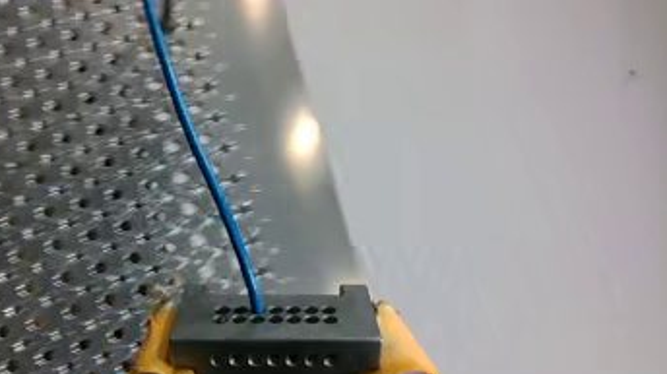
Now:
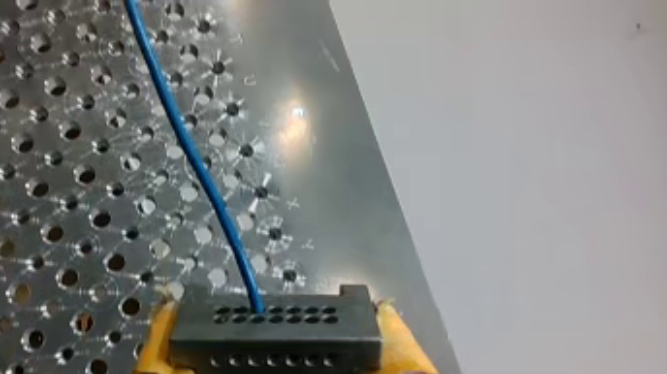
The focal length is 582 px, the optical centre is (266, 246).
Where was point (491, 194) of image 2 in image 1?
[439, 272]
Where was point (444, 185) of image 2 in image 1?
[403, 264]
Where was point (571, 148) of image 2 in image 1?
[505, 236]
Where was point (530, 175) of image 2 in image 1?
[471, 257]
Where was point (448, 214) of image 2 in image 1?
[405, 287]
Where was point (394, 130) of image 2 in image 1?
[365, 222]
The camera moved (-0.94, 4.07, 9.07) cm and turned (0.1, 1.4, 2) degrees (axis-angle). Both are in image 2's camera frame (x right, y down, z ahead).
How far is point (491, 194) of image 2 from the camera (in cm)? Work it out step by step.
Match in image 1: (439, 272)
Lens distortion: small
With the camera's turn undone = (439, 272) rotated by (-0.1, -1.4, -2) degrees = (424, 267)
Shift in y = 267 - 194 = 73 px
Pixels from centre = 267 - 246 = 21 px
Depth = (focal length * move down - pixels from centre * move ahead) / shift = (582 * 4.07 - 21 * 9.07) / 73 = (2368.74 - 190.47) / 73 = 2178.27 / 73 = 29.8 cm
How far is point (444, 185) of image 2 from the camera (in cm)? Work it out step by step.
Match in image 1: (403, 264)
Lens distortion: small
With the camera's turn undone = (403, 264) rotated by (-0.1, -1.4, -2) degrees = (389, 260)
Shift in y = 260 - 185 = 75 px
Pixels from centre = 260 - 246 = 14 px
Depth = (focal length * move down - pixels from centre * move ahead) / shift = (582 * 4.07 - 14 * 9.07) / 75 = (2368.74 - 126.98) / 75 = 2241.76 / 75 = 29.9 cm
